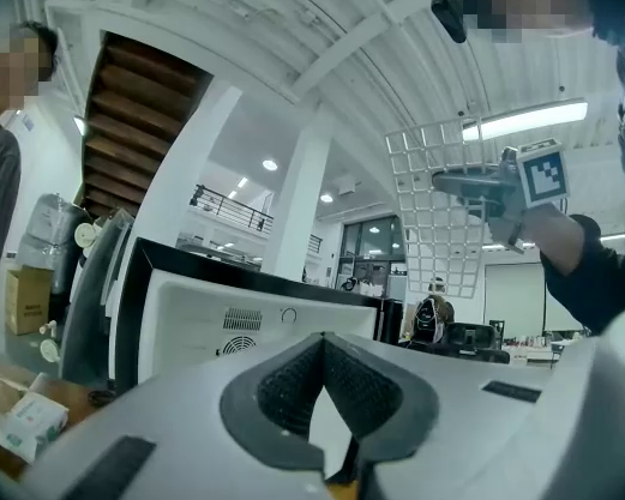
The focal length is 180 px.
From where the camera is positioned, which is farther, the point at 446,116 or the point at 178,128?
the point at 178,128

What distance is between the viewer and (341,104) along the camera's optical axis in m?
1.46

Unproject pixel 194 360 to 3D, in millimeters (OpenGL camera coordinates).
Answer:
(-241, -226, -303)

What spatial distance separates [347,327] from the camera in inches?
15.40

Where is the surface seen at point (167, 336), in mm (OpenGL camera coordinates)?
(-274, -163, -272)

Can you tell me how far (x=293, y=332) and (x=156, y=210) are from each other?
1.16 meters

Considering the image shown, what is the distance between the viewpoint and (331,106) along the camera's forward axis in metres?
1.50

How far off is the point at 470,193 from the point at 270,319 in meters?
0.47

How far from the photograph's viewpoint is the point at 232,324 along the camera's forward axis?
36.7cm

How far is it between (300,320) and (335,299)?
0.24 metres

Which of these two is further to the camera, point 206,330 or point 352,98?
point 352,98

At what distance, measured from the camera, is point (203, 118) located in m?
1.03

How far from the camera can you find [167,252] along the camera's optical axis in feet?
0.45

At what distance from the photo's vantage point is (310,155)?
135.9cm

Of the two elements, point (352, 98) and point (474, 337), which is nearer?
point (474, 337)

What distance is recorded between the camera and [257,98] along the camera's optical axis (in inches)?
49.74

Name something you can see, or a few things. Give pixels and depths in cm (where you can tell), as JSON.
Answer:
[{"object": "fridge", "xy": [233, 315], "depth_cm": 37.0}, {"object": "shelf", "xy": [436, 224]}]

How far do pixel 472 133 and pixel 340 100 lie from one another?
1.21 m
